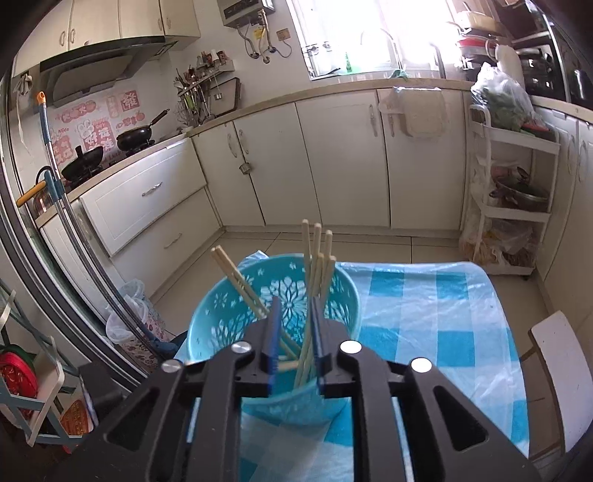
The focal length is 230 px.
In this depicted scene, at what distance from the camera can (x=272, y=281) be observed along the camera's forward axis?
21.7 centimetres

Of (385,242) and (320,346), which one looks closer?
(320,346)

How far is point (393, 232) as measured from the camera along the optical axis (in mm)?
1095

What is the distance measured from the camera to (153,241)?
1.059 m

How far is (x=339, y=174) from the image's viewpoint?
3.351ft

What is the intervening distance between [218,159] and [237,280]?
122.7 centimetres

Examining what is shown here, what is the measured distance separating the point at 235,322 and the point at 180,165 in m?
1.250

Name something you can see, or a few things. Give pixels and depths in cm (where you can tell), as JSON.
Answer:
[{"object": "white chair", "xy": [560, 363]}, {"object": "white shelf trolley", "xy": [512, 200]}, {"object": "basket", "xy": [222, 326], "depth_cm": 19.1}]

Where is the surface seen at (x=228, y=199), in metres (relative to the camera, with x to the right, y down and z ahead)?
(-0.427, -0.314, 1.380)

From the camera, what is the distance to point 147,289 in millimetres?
1034

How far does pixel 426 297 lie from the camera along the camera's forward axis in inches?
11.77

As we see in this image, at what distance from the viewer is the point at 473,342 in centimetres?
21.3

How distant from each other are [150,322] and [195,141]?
105.6 cm

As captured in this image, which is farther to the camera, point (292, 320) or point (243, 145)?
point (243, 145)

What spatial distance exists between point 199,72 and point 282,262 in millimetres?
1885

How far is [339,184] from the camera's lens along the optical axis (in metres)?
1.052

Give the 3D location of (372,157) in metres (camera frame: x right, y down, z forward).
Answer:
(0.332, -0.398, 0.903)

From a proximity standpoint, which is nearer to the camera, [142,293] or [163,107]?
[142,293]
